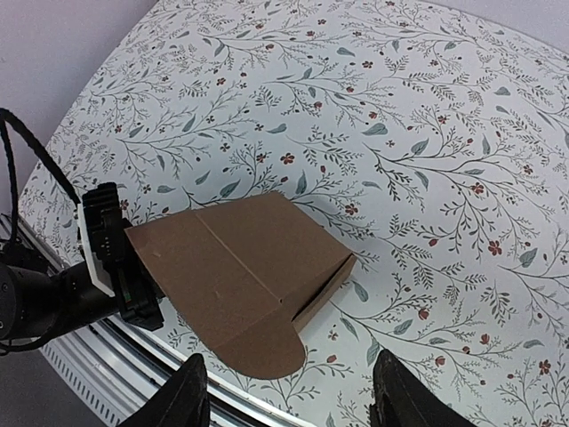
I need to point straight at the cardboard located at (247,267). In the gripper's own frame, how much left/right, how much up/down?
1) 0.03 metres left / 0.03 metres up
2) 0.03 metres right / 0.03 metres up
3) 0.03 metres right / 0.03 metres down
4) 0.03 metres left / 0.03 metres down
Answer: 4)
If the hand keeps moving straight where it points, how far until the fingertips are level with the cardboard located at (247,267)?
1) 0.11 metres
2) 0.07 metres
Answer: 1)
